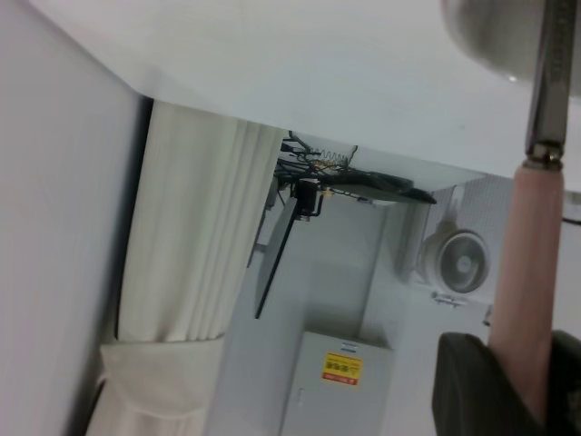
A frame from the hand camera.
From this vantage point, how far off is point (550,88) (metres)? 0.121
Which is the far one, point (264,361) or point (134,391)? point (264,361)
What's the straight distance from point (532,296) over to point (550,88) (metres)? 0.046
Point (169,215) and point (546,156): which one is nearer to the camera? point (546,156)
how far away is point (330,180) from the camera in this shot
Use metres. 1.537
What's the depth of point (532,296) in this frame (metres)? 0.110
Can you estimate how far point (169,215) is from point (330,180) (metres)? 0.838
